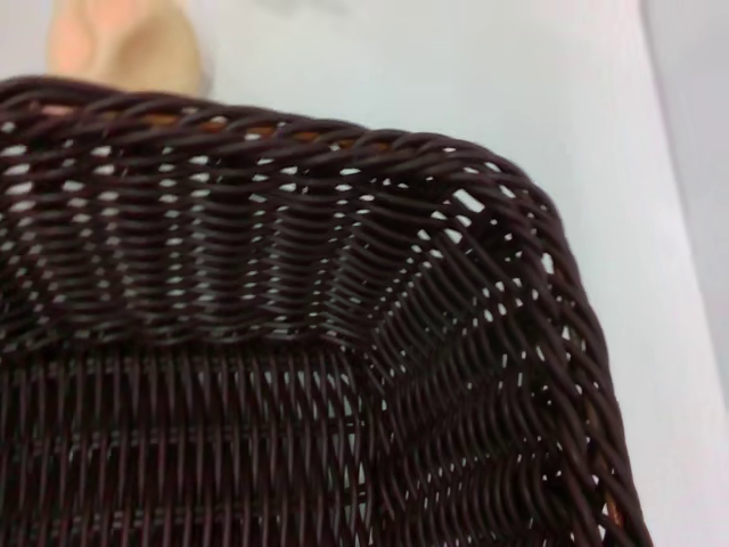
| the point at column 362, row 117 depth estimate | 38.4 centimeters |
